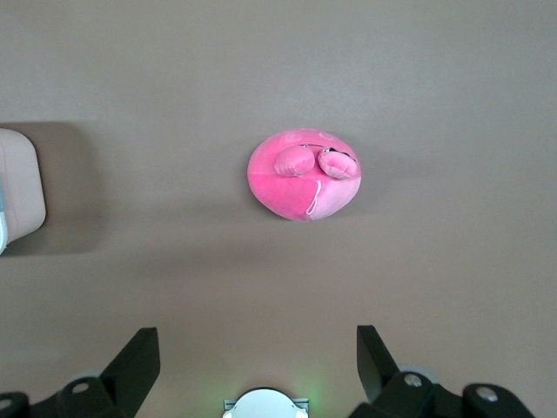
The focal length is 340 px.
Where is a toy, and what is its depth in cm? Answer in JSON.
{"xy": [305, 173], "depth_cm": 48.3}
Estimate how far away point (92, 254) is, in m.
0.676
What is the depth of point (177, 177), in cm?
64.4
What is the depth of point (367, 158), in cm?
63.3
